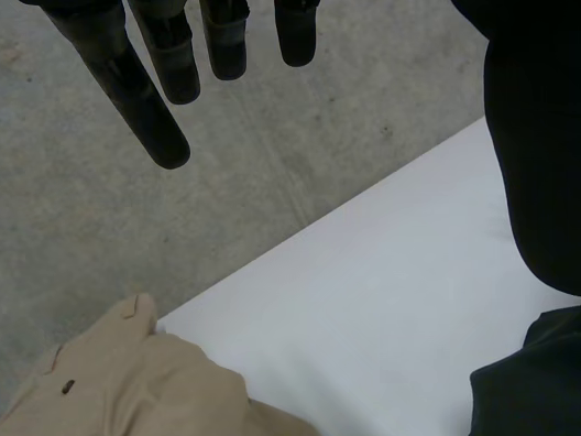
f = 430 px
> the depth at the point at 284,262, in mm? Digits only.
647
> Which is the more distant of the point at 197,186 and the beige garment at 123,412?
point at 197,186
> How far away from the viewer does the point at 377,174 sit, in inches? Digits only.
30.9
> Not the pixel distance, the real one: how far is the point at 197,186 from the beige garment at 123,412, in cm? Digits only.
36.5
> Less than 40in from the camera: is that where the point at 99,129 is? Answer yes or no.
yes
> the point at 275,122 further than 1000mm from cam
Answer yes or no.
no
